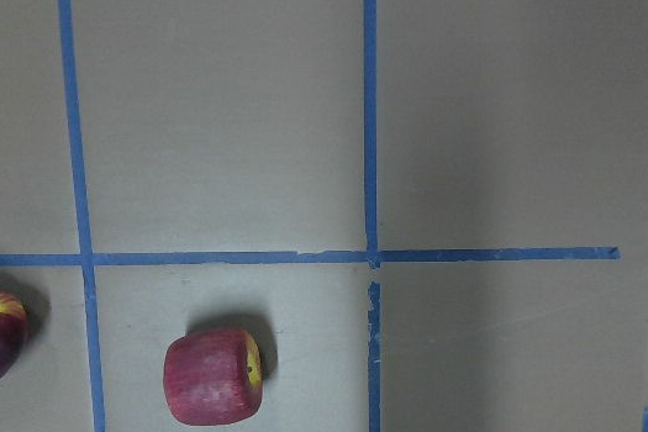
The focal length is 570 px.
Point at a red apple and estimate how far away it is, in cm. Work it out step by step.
Location: (212, 367)
Edges: (164, 381), (260, 373)
Size in pixels = sqrt((260 - 164)^2 + (381 - 373)^2) = 96 px
Actual size ≈ 7.2 cm
Depth = focal length * actual size / size in pixels = 570 * 7.2 / 96 = 42.8 cm
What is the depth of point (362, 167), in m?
0.469
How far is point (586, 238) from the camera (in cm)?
47.6
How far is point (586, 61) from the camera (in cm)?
45.5
